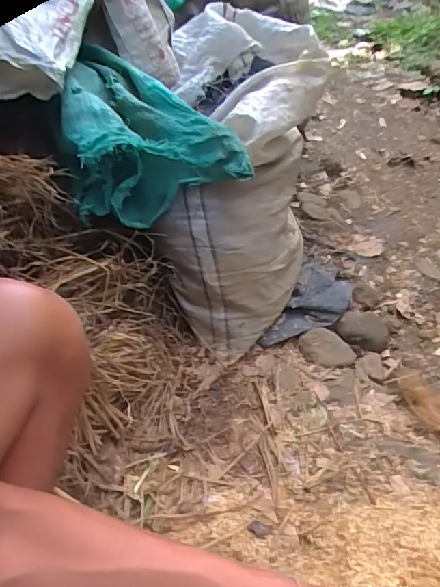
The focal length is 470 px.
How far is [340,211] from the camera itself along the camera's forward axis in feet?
3.92

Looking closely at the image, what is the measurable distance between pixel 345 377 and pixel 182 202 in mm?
415

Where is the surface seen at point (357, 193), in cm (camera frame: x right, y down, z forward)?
(37.0, -26.9, 126.0)

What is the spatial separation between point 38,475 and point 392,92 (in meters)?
1.80

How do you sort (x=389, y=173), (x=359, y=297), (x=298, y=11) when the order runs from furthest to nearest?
(x=389, y=173) → (x=298, y=11) → (x=359, y=297)

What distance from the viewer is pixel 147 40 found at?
84.4cm

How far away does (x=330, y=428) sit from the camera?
30.10 inches

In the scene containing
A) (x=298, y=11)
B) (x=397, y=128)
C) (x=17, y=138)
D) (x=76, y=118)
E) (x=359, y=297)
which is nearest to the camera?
(x=76, y=118)

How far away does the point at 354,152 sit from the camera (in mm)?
1457

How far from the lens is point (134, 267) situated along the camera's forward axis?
75.9cm

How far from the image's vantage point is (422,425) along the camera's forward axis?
29.92 inches

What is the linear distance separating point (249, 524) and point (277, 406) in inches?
7.74

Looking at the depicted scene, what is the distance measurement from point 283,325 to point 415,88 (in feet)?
4.34

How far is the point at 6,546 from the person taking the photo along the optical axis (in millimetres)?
351

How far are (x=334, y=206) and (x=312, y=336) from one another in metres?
0.47

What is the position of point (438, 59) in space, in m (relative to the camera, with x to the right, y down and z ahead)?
(0.828, -0.887, 1.776)

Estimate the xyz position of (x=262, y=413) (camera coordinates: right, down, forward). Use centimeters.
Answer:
(6.9, 19.8, 77.5)

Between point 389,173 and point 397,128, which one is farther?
point 397,128

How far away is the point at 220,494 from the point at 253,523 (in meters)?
0.06

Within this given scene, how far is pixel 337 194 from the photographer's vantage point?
4.092ft

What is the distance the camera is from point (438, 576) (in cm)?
56.0

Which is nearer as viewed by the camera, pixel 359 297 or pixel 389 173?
pixel 359 297
